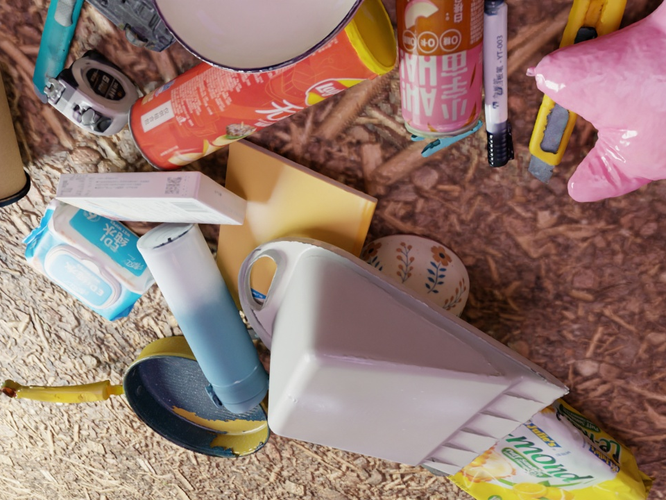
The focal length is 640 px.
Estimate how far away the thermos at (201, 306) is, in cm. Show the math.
Edge pixels: (161, 224), (255, 406)
Real size across the view: about 21.4 cm
Size in the image = sqrt((255 - 161)^2 + (406 - 224)^2) = 205 px
Distance = focal length * real size / size in the image = 640 * 21.4 / 205 = 66.8 cm
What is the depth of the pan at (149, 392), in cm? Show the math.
Edge pixels: (6, 380), (250, 453)
Real size across the view: about 32.6 cm
Size in the image = sqrt((250 - 6)^2 + (453 - 380)^2) = 255 px
Distance = focal length * real size / size in the image = 640 * 32.6 / 255 = 81.8 cm
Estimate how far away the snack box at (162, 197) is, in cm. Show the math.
Edge pixels: (55, 197), (246, 201)
Real size across the view: about 17.5 cm
Size in the image = sqrt((246 - 55)^2 + (201 - 197)^2) = 191 px
Distance = focal length * real size / size in the image = 640 * 17.5 / 191 = 58.6 cm
